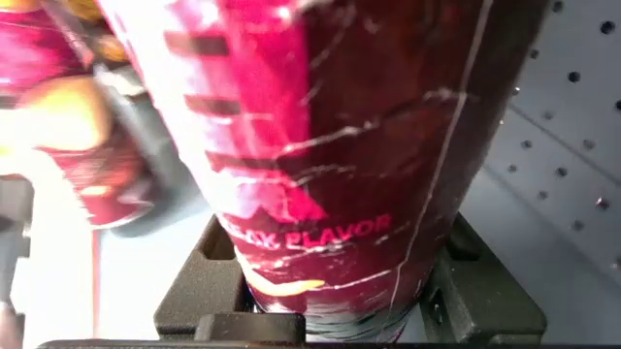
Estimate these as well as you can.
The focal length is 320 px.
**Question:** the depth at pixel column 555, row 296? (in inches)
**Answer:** Around 7.4 in.

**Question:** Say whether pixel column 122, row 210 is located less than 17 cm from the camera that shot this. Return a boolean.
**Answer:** False

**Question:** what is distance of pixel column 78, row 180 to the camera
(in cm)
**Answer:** Around 21.3 cm.

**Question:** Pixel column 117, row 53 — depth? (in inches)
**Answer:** Around 11.8 in.

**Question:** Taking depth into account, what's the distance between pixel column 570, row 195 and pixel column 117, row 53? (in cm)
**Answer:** Around 37.5 cm.

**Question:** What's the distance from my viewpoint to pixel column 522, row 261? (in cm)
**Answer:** Around 20.0 cm.

